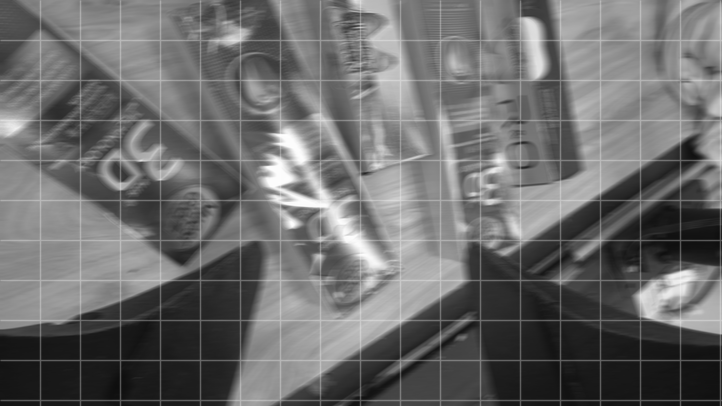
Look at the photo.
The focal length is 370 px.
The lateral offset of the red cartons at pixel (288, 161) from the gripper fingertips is 4.5cm to the left.
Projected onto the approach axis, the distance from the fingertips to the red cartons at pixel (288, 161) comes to 7.6cm.
